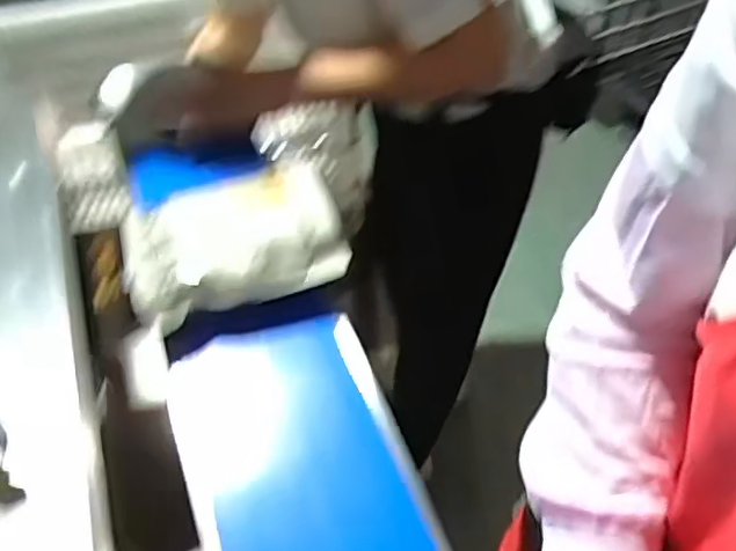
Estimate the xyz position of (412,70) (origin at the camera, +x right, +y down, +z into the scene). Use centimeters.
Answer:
(4.6, -21.4, 70.9)

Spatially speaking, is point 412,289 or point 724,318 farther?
point 412,289

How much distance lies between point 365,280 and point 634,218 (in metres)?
1.131

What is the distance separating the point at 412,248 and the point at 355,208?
26.5cm

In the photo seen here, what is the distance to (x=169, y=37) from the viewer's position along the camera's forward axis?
132.9 cm

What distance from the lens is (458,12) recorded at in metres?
0.662

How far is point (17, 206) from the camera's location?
1.776 ft

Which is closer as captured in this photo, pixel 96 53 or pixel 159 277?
pixel 159 277

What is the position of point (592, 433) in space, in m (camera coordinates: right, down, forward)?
(0.111, 0.078, 0.336)

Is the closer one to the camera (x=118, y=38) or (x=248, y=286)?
(x=248, y=286)

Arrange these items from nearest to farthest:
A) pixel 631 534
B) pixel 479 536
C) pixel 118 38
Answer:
pixel 631 534 < pixel 479 536 < pixel 118 38

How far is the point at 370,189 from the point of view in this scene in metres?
1.308

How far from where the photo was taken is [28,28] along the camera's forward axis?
127.3 centimetres

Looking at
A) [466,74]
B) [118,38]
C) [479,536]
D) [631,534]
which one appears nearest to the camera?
[631,534]

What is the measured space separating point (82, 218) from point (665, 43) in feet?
6.942

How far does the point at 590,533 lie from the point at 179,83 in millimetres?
616

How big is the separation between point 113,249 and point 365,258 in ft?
2.768

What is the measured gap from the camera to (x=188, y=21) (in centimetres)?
130.7

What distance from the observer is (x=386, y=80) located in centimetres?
71.8

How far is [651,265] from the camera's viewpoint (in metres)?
0.315

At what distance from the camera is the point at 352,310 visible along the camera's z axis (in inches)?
59.06

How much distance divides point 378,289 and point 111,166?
644 millimetres

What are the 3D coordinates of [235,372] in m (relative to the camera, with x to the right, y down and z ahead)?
(-0.114, 0.084, 0.591)
